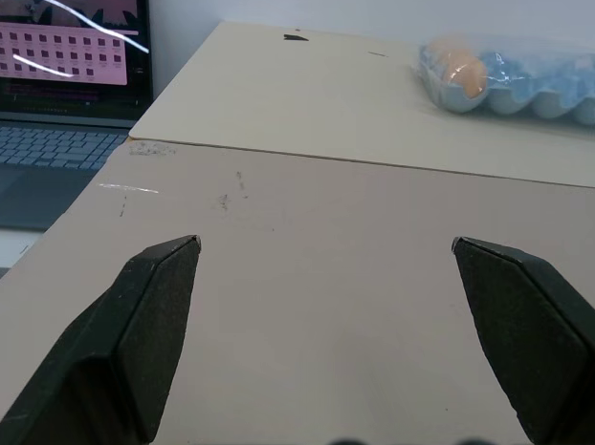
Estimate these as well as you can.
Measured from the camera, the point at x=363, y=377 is 14.6 cm away.
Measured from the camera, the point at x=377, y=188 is 26.5 cm away.
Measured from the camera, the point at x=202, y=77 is 40.3 cm away.
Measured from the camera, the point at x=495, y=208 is 26.0 cm away.
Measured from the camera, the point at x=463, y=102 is 37.6 cm away.
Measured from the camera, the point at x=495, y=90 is 36.7 cm away.
